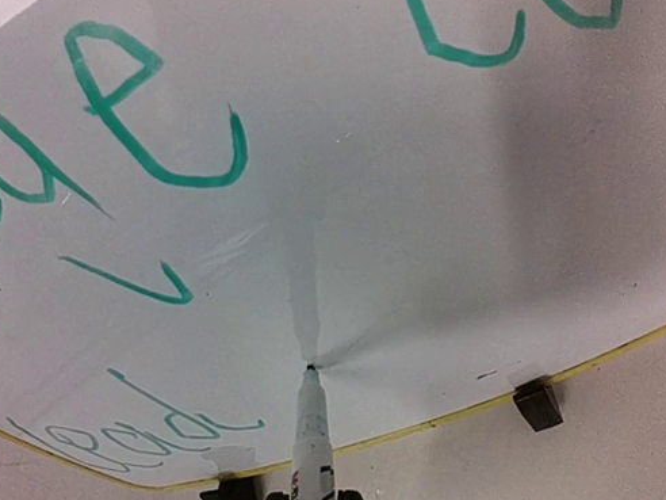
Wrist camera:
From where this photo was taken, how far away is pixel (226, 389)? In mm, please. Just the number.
146
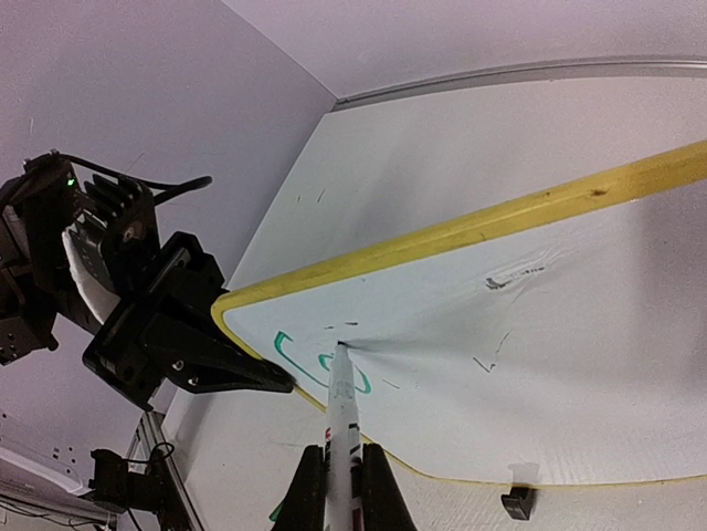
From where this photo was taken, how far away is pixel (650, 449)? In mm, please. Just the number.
126
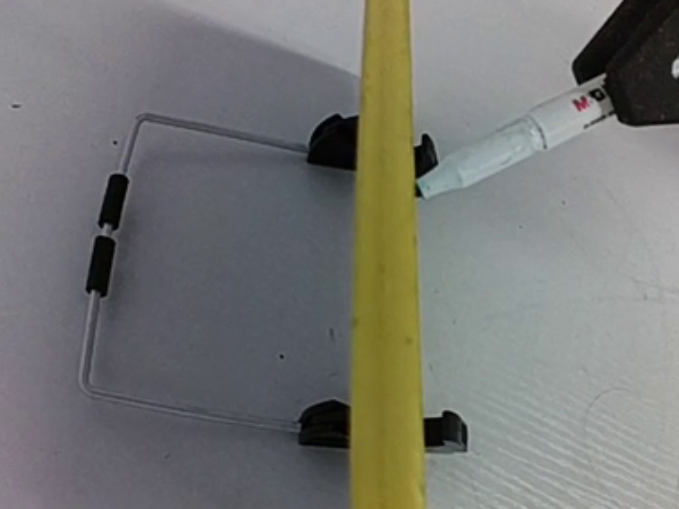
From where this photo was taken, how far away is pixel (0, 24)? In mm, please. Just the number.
361
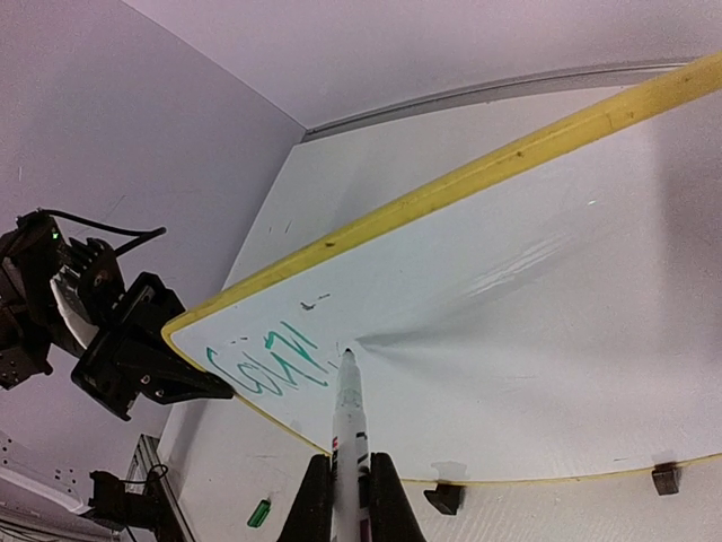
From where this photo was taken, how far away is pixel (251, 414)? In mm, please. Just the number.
493
